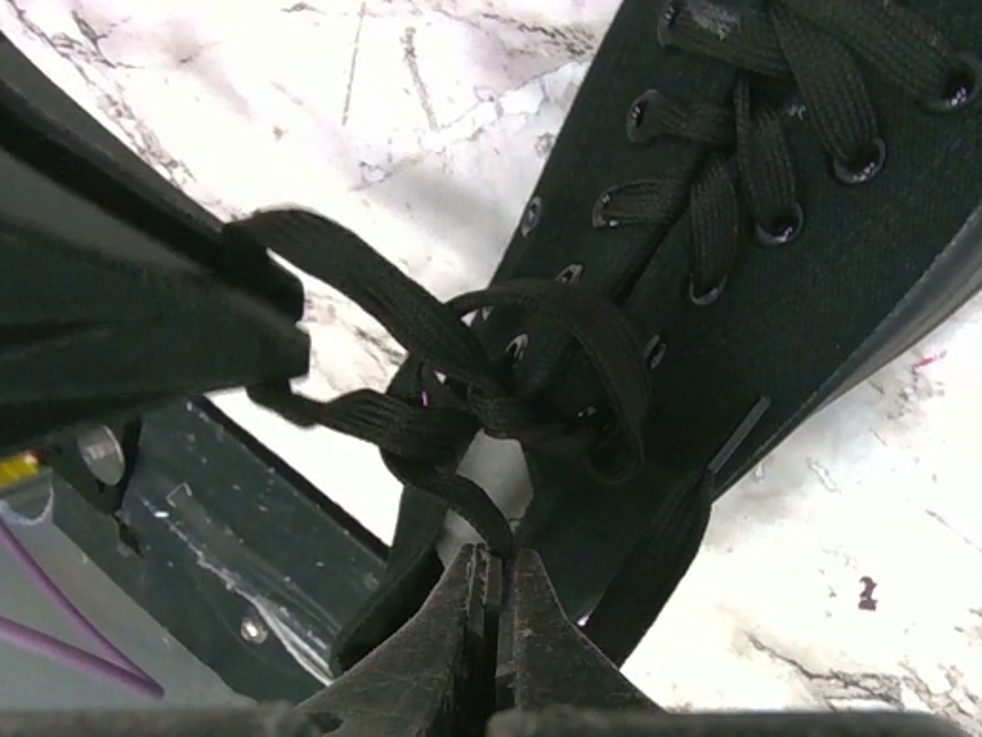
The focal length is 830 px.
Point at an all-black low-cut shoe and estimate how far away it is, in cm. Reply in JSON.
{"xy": [823, 152], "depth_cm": 13.6}
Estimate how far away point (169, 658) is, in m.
0.392
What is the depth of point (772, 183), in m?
0.137
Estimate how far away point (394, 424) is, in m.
0.157
